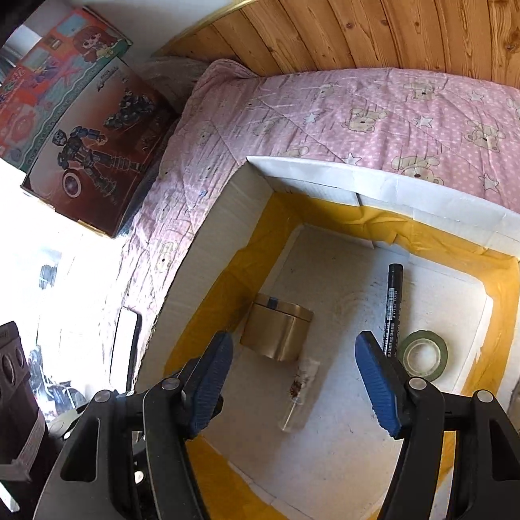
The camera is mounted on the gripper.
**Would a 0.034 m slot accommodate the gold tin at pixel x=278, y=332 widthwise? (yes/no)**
no

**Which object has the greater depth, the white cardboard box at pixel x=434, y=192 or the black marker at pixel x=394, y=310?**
That would be the black marker.

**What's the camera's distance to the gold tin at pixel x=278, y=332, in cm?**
The camera is 20.5 cm from the gold tin at pixel x=278, y=332.

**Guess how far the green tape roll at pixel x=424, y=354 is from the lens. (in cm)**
About 18.4 cm from the camera.

